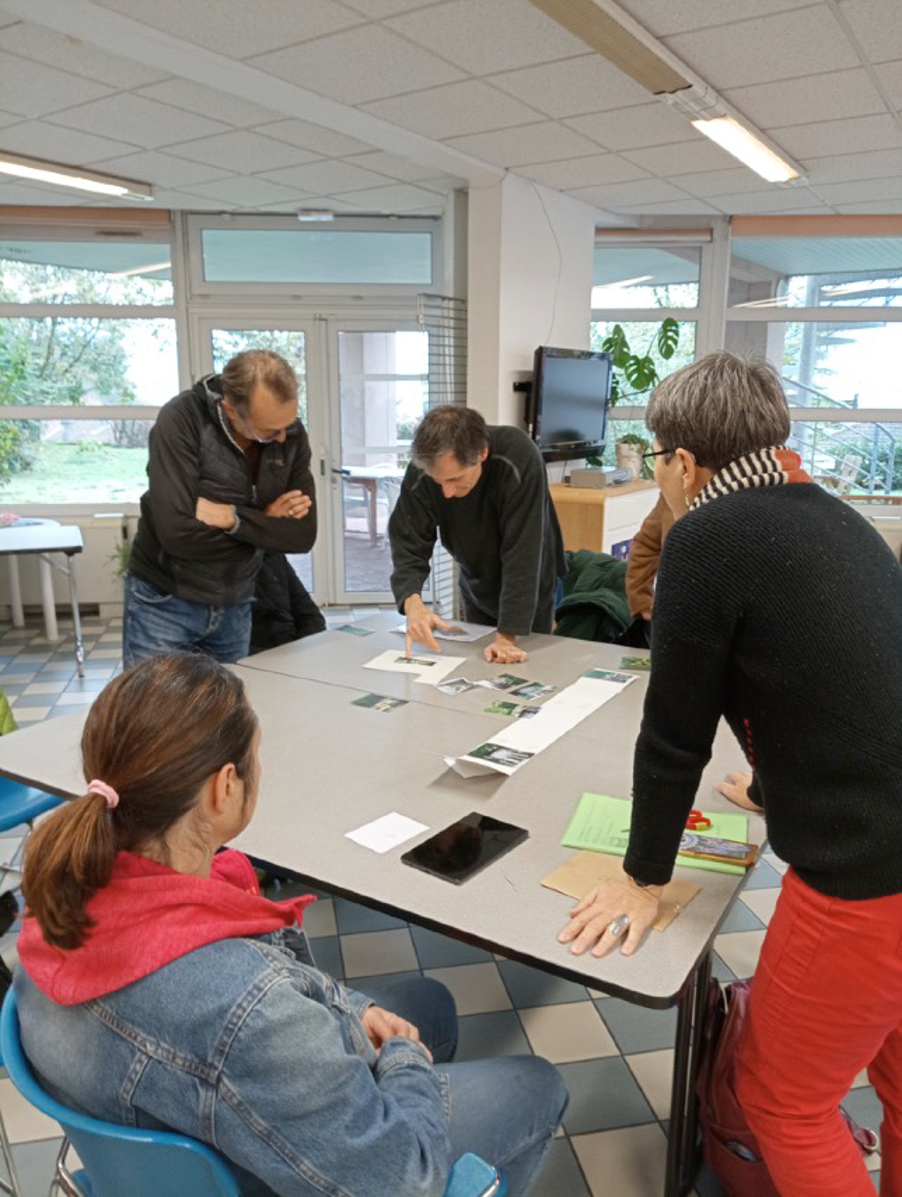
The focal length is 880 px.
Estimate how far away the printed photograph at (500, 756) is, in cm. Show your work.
Edges: (465, 755), (534, 754)
True size ≈ 15.1 cm
Size in pixels = sqrt((534 - 465)^2 + (755 - 754)^2) = 69 px
Distance = focal length * true size / size in pixels = 880 * 15.1 / 69 = 192.6 cm
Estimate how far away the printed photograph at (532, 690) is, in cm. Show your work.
Edges: (508, 691), (556, 691)
True size ≈ 12.9 cm
Size in pixels = 556 - 508 = 48 px
Distance = focal length * true size / size in pixels = 880 * 12.9 / 48 = 236.5 cm
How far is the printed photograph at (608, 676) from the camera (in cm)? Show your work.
Edges: (586, 673), (632, 681)
True size ≈ 13.2 cm
Size in pixels = sqrt((632 - 586)^2 + (681 - 673)^2) = 47 px
Distance = focal length * true size / size in pixels = 880 * 13.2 / 47 = 247.1 cm
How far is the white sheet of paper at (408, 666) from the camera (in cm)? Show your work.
Edges: (366, 663), (453, 672)
True size ≈ 25.8 cm
Size in pixels = sqrt((453 - 366)^2 + (672 - 663)^2) = 87 px
Distance = focal length * true size / size in pixels = 880 * 25.8 / 87 = 261.0 cm
